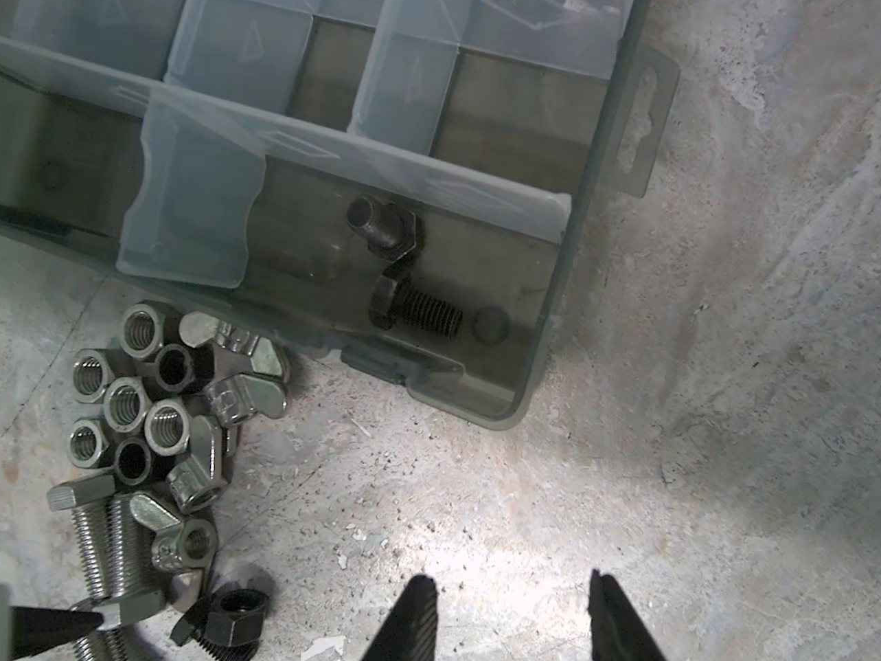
How much is the width of the black nut at (236, 618)?
(1) 1.0 cm
(2) 0.4 cm
(3) 2.1 cm
Answer:
(3) 2.1 cm
What's the as-the-crow-flies distance from the black nut at (236, 618) to the black hex bolt at (401, 303)?
(1) 28.9 cm
(2) 13.6 cm
(3) 61.5 cm
Answer:
(2) 13.6 cm
